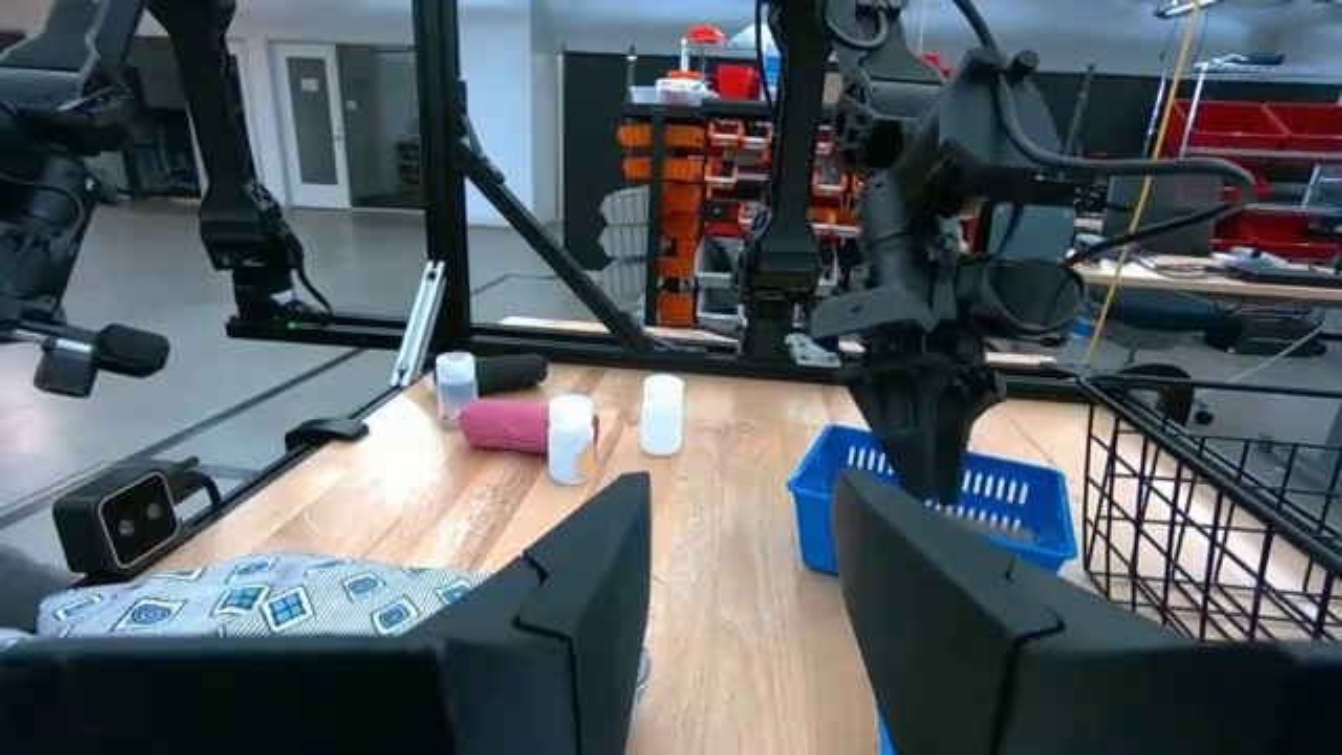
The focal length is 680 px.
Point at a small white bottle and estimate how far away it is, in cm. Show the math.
Pixel: (453, 368)
Endpoints: (454, 352), (458, 417)
Size in pixels = √((458 - 454)² + (417 - 352)²) = 65 px
True size ≈ 5.9 cm
Distance = focal length · true size / size in pixels = 680 · 5.9 / 65 = 61.7 cm
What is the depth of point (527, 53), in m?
4.199
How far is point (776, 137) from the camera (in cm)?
65.4
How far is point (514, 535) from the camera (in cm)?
44.2
